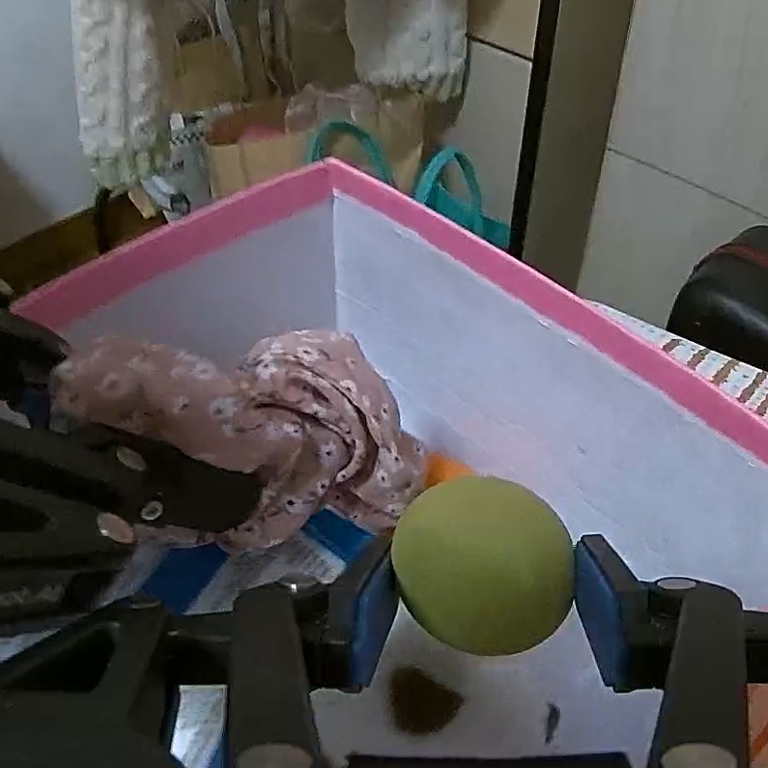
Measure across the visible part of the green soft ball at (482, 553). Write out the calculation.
True span ≈ 3.4 cm
Endpoints: (482, 476), (482, 654)
Span in the image = 654 − 476 = 178 px
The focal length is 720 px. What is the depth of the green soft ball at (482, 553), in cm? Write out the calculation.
Depth = focal length × true span ÷ span in the image = 720 × 3.4 ÷ 178 = 13.8 cm
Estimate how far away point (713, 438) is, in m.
0.181
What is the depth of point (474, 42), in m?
1.031
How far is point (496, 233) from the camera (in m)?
0.939
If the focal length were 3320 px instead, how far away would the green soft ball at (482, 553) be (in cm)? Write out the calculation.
Depth = focal length × true span ÷ span in the image = 3320 × 3.4 ÷ 178 = 63.4 cm
